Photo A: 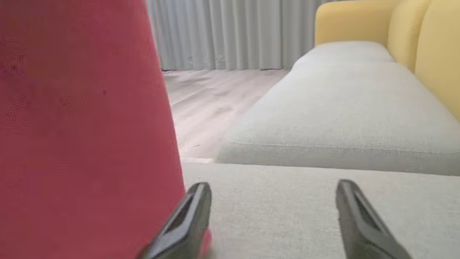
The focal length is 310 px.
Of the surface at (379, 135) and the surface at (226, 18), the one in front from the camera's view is the surface at (379, 135).
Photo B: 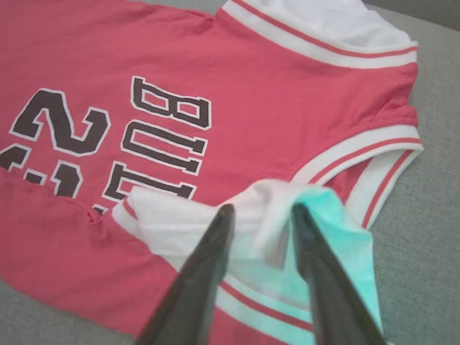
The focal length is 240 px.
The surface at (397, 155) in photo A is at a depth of 56 centimetres.
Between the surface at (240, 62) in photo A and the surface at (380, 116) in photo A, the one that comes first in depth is the surface at (380, 116) in photo A.
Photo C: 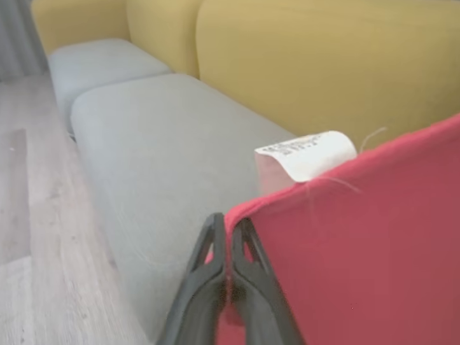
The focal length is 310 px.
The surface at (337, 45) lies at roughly 78 centimetres from the camera.
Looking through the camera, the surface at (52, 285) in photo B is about 15 centimetres away.
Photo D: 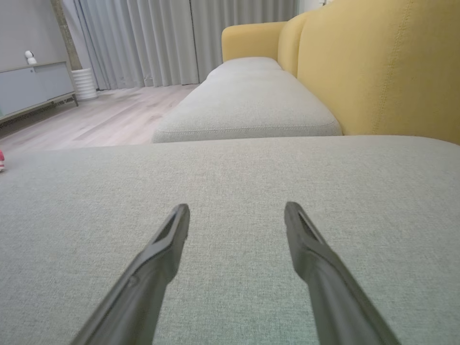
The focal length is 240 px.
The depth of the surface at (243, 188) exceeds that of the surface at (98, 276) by 9 centimetres.
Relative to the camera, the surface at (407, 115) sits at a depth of 54 centimetres.
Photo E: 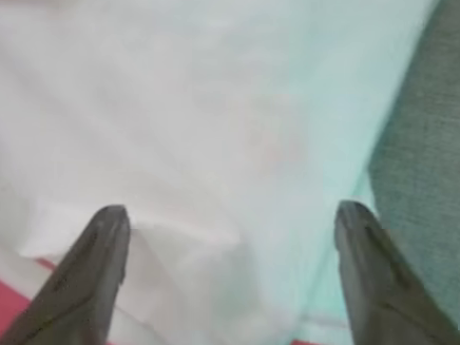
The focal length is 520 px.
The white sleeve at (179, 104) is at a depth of 13 centimetres.
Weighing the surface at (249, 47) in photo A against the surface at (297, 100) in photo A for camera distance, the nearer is the surface at (297, 100) in photo A.
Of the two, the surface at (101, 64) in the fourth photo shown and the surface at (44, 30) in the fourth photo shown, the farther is the surface at (101, 64) in the fourth photo shown.
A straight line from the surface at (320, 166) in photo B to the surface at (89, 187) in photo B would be 16 centimetres long.
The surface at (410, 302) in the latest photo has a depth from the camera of 8 centimetres.
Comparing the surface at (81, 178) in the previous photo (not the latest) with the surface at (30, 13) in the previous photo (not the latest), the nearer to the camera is the surface at (81, 178) in the previous photo (not the latest).
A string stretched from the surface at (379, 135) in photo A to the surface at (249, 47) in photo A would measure 354 centimetres.
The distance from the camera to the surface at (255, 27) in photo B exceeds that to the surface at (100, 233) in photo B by 6 centimetres.
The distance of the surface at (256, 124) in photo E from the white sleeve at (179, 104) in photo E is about 2 centimetres.
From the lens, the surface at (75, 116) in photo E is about 13 centimetres away.
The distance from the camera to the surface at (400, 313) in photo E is 8 centimetres.
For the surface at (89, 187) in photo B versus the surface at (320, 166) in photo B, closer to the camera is the surface at (320, 166) in photo B.
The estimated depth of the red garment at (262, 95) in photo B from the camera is 18 centimetres.
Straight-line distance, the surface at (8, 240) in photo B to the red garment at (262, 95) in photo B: 21 centimetres.
